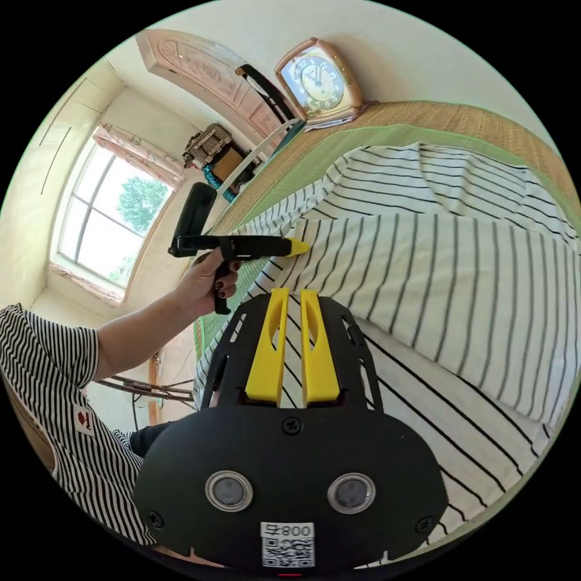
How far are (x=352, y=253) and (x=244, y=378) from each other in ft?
0.65

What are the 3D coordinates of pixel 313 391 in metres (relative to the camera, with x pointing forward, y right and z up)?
(0.061, 0.008, -0.037)

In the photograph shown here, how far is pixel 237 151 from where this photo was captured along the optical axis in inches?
65.07

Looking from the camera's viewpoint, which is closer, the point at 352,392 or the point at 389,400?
the point at 352,392

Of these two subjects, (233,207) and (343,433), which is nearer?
(343,433)

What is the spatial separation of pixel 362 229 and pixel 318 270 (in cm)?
8.5

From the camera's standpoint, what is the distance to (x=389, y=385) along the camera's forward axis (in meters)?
0.14

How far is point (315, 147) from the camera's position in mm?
452

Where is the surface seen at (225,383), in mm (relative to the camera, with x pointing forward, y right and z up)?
(61, -28, -35)

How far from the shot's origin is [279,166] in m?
0.57

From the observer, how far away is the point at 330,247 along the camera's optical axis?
9.24 inches

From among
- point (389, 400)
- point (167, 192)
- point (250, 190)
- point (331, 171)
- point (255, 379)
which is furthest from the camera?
point (167, 192)

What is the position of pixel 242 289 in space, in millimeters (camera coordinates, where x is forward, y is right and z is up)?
(355, -108, 15)

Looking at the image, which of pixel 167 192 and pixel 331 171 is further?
pixel 167 192

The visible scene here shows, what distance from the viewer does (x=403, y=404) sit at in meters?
0.12

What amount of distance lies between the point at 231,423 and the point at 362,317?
165 millimetres

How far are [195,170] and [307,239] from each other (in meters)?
2.93

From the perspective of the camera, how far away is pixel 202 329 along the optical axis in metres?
0.42

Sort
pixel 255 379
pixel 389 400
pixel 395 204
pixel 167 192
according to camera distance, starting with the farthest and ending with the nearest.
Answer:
pixel 167 192 > pixel 395 204 > pixel 389 400 > pixel 255 379

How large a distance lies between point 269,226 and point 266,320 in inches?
11.76

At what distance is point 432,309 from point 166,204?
127.97 inches

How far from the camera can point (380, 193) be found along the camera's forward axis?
8.32 inches

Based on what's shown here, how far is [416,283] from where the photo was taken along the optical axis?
0.15m
